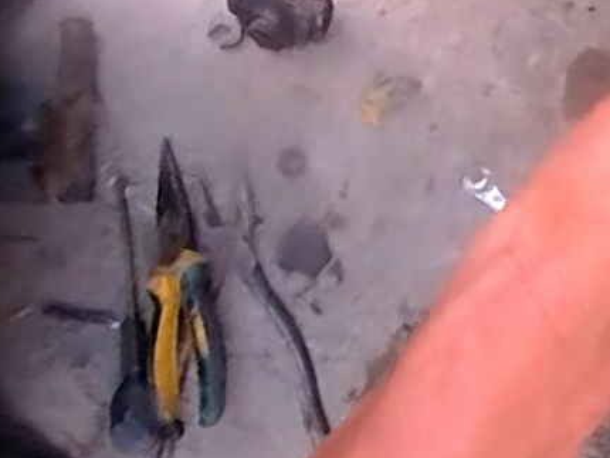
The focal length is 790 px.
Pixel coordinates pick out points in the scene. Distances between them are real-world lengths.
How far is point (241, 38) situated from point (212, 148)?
0.083 metres

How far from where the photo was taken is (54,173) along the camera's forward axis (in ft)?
1.903

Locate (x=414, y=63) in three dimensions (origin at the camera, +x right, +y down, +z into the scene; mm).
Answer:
(79, -119, 559)

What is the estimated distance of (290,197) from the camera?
56.2cm

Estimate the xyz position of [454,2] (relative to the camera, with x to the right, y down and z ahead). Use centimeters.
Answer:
(10.9, -16.6, 56.1)

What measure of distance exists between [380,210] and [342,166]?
4.1 centimetres

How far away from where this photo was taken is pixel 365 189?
0.554 m

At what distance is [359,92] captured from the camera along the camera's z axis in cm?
56.0

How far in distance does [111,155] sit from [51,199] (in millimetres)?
47

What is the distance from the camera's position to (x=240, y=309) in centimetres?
55.0

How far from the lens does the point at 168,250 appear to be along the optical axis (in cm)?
55.2

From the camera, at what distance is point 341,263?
548 mm

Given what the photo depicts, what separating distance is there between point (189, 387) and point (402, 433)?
0.372 m

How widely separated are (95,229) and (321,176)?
0.508ft

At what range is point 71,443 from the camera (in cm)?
56.0

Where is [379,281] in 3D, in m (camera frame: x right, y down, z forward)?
(0.052, 0.035, 0.543)

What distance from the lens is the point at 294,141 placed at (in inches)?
22.39

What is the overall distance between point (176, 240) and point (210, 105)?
3.99 inches
